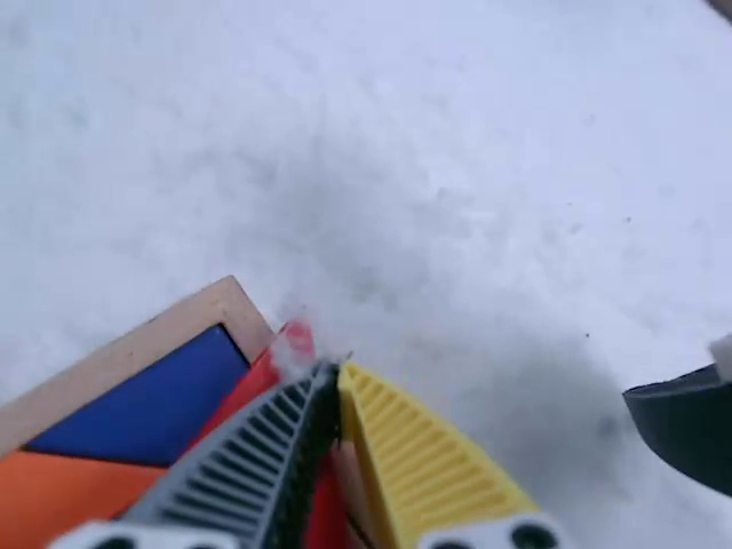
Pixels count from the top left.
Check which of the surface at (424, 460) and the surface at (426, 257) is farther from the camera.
surface at (426, 257)

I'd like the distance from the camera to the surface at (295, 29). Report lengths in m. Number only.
0.177

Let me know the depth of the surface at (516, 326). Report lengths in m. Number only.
0.155

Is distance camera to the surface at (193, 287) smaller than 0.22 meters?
Yes.

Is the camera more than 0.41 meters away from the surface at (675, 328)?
No.

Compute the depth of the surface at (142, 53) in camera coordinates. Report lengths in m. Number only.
0.161

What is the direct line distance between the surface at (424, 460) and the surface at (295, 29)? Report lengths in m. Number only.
0.149

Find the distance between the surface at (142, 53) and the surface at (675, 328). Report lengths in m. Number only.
0.190

